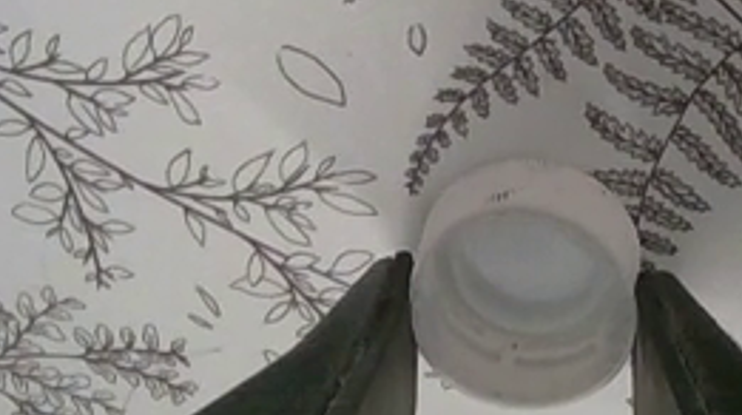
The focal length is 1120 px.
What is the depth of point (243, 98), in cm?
14.6
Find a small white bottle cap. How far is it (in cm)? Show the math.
Position in the image: (530, 254)
Endpoints: (525, 160), (525, 405)
Apparent span = 405 − 160 = 245 px
Physical span ≈ 3.2 cm
Depth = focal length × physical span / apparent span = 1120 × 3.2 / 245 = 14.6 cm
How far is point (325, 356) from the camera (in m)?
0.106
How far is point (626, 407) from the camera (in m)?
0.166
